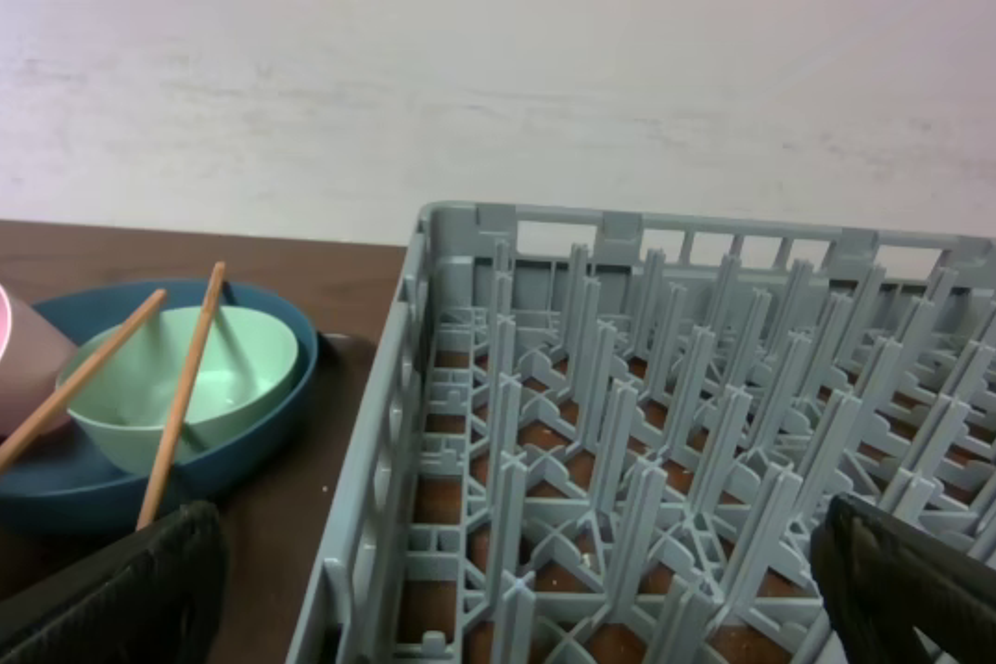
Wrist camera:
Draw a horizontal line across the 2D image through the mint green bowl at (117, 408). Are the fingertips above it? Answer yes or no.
no
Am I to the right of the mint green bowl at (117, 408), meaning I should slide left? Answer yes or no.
yes
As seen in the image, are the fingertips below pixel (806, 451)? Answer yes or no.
yes
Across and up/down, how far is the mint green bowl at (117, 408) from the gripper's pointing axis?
left by 8.8 in, down by 4.3 in
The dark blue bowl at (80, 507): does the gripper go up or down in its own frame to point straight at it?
down
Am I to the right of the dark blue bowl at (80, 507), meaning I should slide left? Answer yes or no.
yes
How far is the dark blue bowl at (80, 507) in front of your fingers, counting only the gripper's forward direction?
around 5.0 in
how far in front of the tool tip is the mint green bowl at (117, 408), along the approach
around 8.6 in
